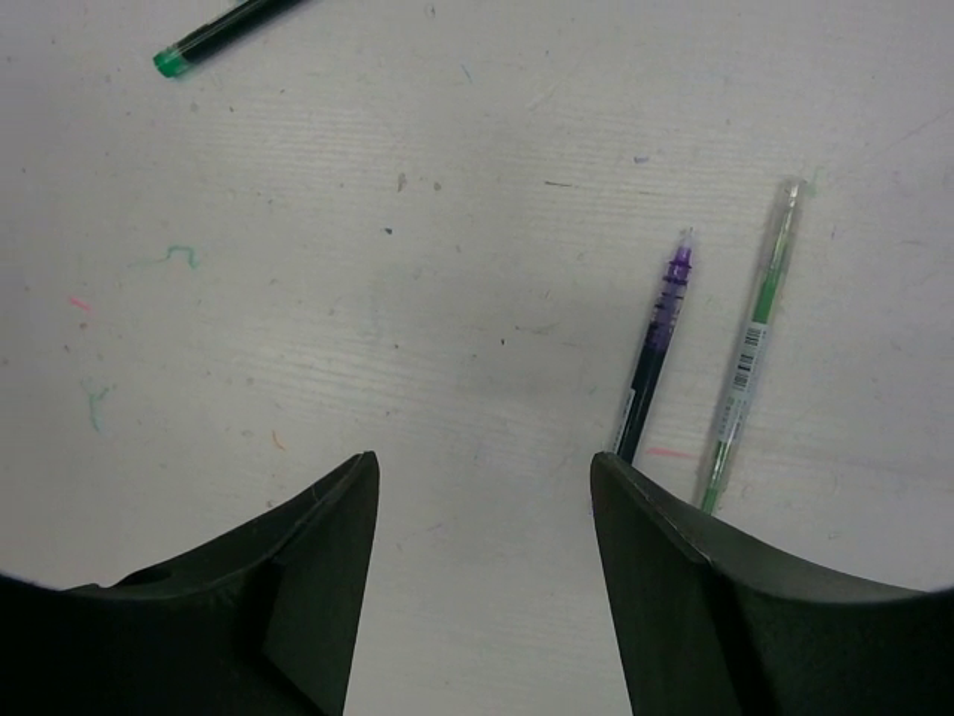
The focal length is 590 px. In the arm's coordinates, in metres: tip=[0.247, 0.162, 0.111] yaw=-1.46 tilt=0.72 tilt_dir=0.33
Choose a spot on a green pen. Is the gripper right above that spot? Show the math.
Green pen: at (737, 396)
Where the gripper would land: (528, 368)
Offset right in the picture: about 0.081 m
Offset up in the picture: about -0.006 m
Picture right, in the arm's axes = (cos(yaw), sin(yaw)) = (cos(-1.46), sin(-1.46)) = (0.111, -0.994)
Picture up, in the arm's axes = (-sin(yaw), cos(yaw)) = (0.994, 0.111)
Move = offset right * picture right + offset up * picture up = 0.081 * (0.111, -0.994) + (-0.006) * (0.994, 0.111) = (0.003, -0.081) m
New position = tip + move = (0.247, 0.162) + (0.003, -0.081) = (0.250, 0.081) m
Length of the move = sqrt(0.003^2 + (-0.081)^2) = 0.081 m
Lined up (within 0.02 m)? 0.081 >= 0.02, so no
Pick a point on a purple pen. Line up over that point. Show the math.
Purple pen: at (661, 328)
Where the gripper would land: (528, 368)
Offset right in the picture: about 0.051 m
Offset up in the picture: about 0.019 m
Picture right, in the arm's axes = (cos(yaw), sin(yaw)) = (cos(-1.46), sin(-1.46)) = (0.111, -0.994)
Picture up, in the arm's axes = (-sin(yaw), cos(yaw)) = (0.994, 0.111)
Move = offset right * picture right + offset up * picture up = 0.051 * (0.111, -0.994) + 0.019 * (0.994, 0.111) = (0.025, -0.049) m
New position = tip + move = (0.247, 0.162) + (0.025, -0.049) = (0.272, 0.113) m
Length of the move = sqrt(0.025^2 + (-0.049)^2) = 0.055 m
Already lined up (within 0.02 m)? 0.055 >= 0.02, so no
